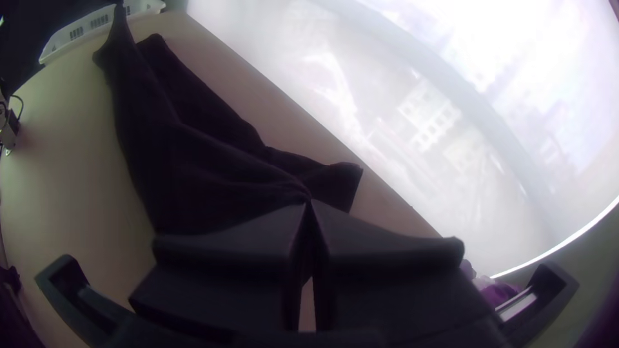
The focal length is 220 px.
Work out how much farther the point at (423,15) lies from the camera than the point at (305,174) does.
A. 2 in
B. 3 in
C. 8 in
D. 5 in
B
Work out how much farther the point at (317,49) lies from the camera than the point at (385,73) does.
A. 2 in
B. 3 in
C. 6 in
B
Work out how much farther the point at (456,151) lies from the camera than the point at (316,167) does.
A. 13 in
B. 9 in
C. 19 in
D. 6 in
D
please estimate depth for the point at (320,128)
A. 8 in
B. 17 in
B
